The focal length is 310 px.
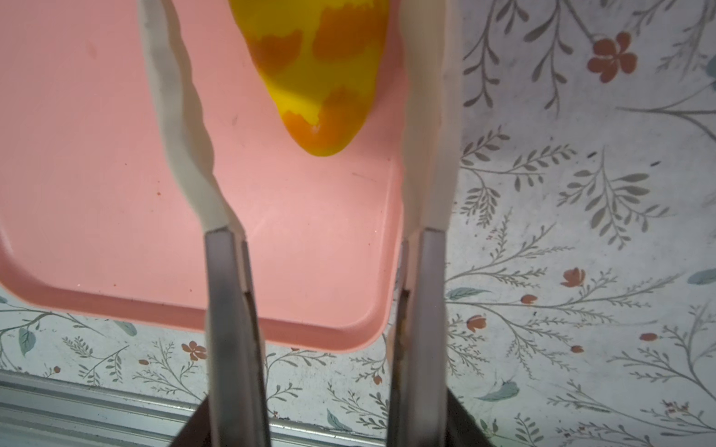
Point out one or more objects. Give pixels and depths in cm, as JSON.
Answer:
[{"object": "flat pink rectangular plastic tray", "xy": [37, 126], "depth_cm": 15.4}]

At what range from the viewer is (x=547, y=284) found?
0.607ft

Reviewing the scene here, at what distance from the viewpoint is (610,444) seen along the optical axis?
0.24 meters

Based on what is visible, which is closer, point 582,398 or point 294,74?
point 294,74

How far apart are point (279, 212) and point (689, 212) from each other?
204mm

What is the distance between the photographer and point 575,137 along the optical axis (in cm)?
15.1

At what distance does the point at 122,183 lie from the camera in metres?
0.17

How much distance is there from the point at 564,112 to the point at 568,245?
67mm

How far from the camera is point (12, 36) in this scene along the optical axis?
0.14 m

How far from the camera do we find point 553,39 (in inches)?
5.28

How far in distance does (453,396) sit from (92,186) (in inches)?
8.28

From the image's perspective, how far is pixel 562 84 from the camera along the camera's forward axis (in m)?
0.14

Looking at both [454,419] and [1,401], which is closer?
[454,419]

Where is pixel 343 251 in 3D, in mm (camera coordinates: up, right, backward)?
(-15, -9, -178)

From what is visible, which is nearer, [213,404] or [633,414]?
[213,404]

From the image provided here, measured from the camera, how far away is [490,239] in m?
0.17

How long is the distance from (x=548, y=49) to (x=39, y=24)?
240 millimetres

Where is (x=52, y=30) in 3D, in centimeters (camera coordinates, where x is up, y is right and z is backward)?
(9.0, -15.2, -13.3)
